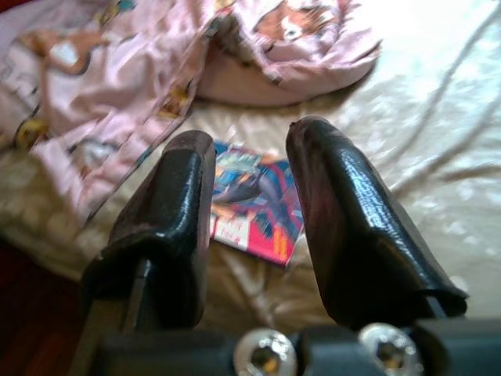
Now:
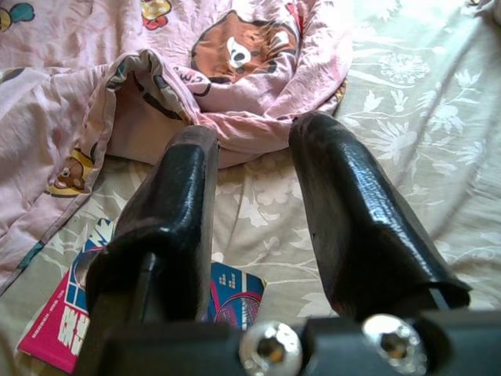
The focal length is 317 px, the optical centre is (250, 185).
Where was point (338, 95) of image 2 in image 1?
[375, 52]
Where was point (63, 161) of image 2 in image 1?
[164, 96]
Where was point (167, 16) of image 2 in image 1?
[233, 5]
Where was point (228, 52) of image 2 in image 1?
[282, 29]
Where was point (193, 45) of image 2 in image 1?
[255, 24]
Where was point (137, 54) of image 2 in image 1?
[223, 17]
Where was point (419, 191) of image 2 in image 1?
[444, 123]
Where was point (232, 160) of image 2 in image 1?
[290, 99]
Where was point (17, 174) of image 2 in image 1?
[132, 104]
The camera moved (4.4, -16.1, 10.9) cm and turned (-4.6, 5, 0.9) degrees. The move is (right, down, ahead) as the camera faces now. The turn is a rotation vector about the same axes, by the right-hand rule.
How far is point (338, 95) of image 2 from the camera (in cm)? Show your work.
Match in image 1: (375, 52)
Lens distortion: small
Without the rotation = (375, 52) rotated by (4.6, -5, -0.9) degrees = (346, 24)
Shift in y = 24 − 95 = -71 px
Pixels from centre = 24 − 185 = -161 px
Depth = (focal length × move down − pixels from centre × move ahead) ÷ shift = (317 × (-16.1) − (-161) × 10.9) ÷ (-71) = (-5103.7 − (-1754.9)) ÷ (-71) = -3348.8 ÷ (-71) = 47.2 cm
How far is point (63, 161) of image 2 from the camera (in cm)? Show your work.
Match in image 1: (164, 96)
Lens distortion: small
Without the rotation = (164, 96) rotated by (4.6, -5, -0.9) degrees = (129, 66)
Shift in y = 66 − 161 = -95 px
Pixels from centre = 66 − 185 = -119 px
Depth = (focal length × move down − pixels from centre × move ahead) ÷ shift = (317 × (-16.1) − (-119) × 10.9) ÷ (-95) = (-5103.7 − (-1297.1)) ÷ (-95) = -3806.6 ÷ (-95) = 40.1 cm
